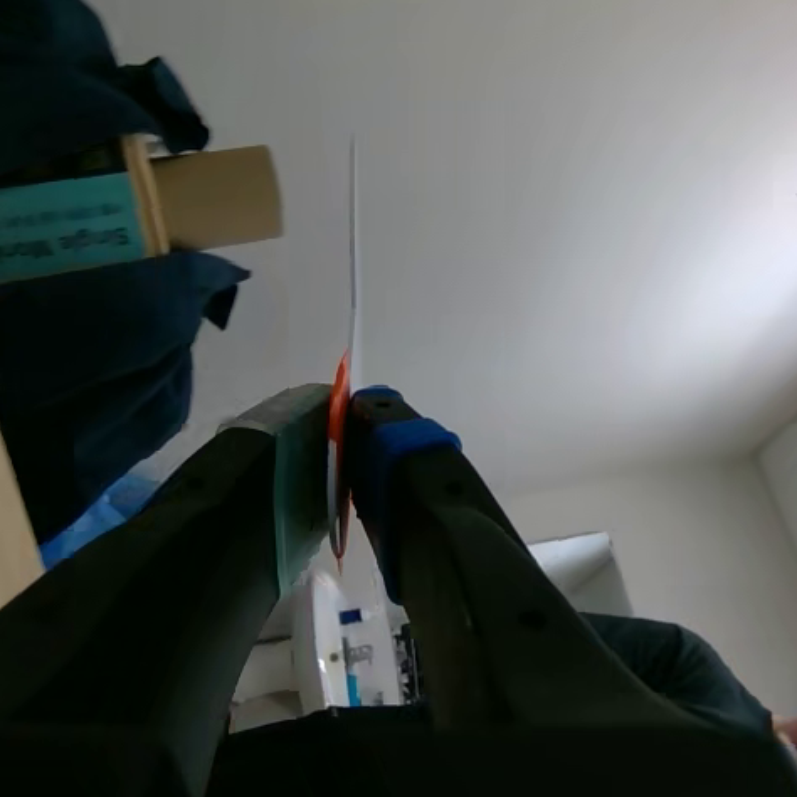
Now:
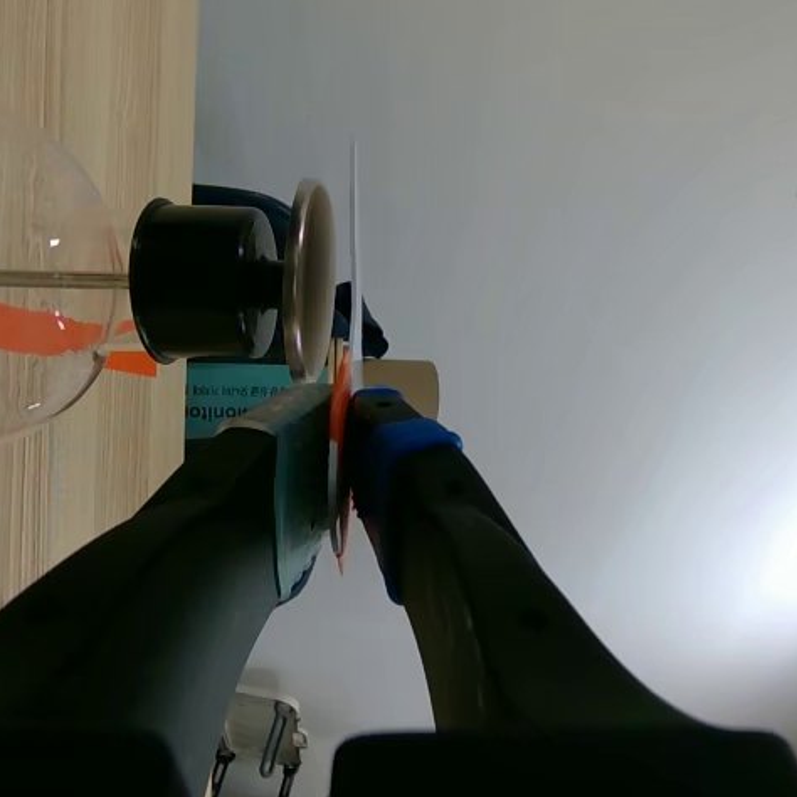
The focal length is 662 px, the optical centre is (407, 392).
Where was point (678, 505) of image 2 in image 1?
[598, 263]
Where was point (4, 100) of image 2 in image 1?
out of view
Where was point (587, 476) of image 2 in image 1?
[501, 248]
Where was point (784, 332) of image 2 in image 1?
[696, 53]
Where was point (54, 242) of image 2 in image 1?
out of view
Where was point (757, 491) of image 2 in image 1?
[676, 238]
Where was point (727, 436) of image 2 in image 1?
[642, 183]
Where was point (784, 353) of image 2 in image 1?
[697, 80]
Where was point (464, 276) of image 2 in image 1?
[322, 32]
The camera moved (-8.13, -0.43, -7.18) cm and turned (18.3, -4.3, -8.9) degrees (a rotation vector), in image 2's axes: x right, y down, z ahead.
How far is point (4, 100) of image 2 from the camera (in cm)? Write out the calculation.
Same point in image 1: out of view, so can't triangulate
Depth by eye: about 27.6 cm
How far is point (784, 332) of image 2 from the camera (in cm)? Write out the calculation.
Same point in image 1: (696, 53)
Lens distortion: small
With the camera's turn undone = (696, 53) rotated by (-18.3, 4.3, 8.9) degrees = (758, 329)
Parallax in x = 758 - 784 = -26 px
Pixels from centre = 758 - 407 = 351 px
Depth = (focal length * move right - pixels from centre * move ahead) / parallax = (662 * (-8.13) - 351 * (-7.18)) / (-26) = (-5382.06 - (-2520.18)) / (-26) = -2861.88 / (-26) = 110.1 cm
